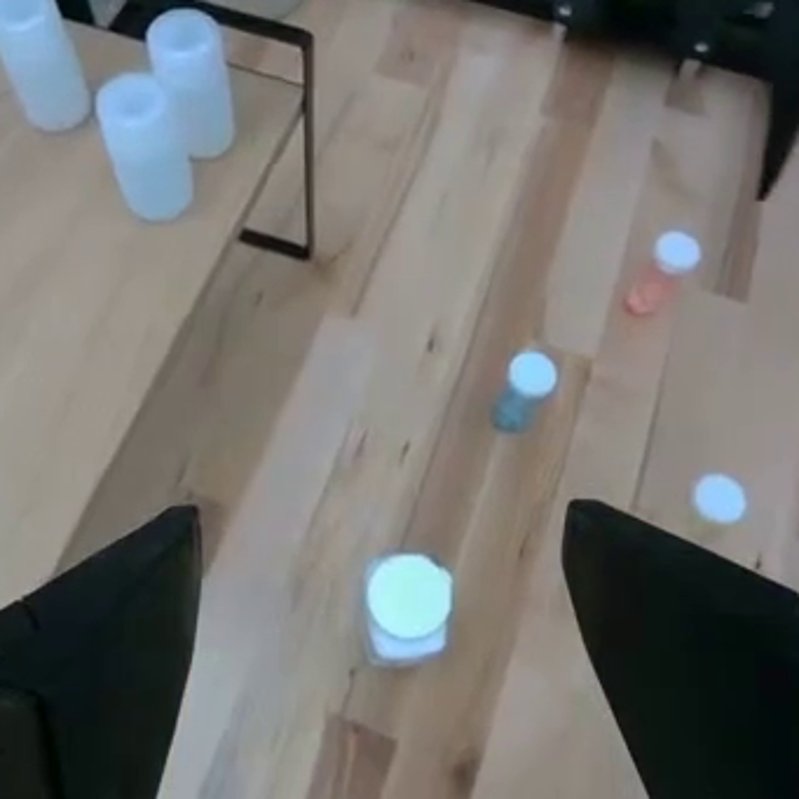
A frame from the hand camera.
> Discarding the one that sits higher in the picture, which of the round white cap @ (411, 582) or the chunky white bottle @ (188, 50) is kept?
the round white cap
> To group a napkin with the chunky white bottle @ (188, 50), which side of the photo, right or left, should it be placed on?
left
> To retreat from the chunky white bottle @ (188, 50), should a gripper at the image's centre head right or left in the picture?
right
